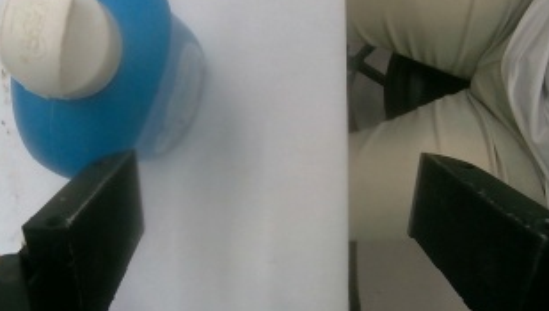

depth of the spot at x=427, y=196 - 10.3 cm.
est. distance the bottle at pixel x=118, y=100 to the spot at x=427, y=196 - 10.0 cm.
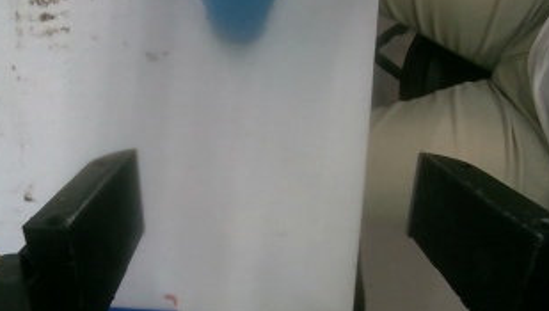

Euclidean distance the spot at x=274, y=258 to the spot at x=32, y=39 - 24.3 cm.
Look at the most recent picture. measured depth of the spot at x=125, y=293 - 29.2 cm.
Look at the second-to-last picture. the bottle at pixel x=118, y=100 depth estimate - 12.8 cm.
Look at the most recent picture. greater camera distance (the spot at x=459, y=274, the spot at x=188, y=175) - The spot at x=188, y=175.
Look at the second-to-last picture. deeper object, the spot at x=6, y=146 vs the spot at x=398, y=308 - The spot at x=398, y=308.
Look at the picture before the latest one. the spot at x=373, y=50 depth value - 83.9 cm.
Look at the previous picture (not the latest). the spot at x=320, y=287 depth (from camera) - 31.3 cm.
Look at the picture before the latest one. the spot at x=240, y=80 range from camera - 29.1 cm.
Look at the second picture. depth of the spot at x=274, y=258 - 30.0 cm.
